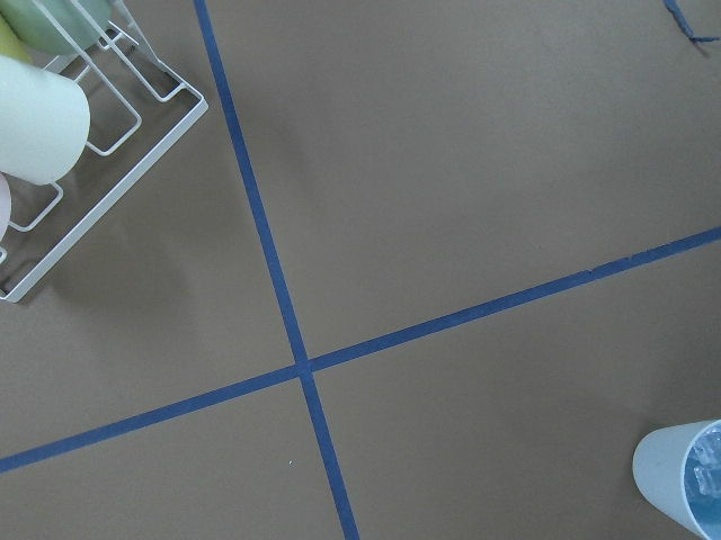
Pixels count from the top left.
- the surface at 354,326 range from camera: 40.5 cm.
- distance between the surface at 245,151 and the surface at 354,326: 17.5 cm.
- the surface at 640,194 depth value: 42.2 cm.
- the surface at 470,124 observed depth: 44.1 cm.
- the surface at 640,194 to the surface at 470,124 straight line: 14.8 cm.
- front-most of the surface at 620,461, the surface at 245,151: The surface at 620,461.
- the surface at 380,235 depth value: 42.1 cm.
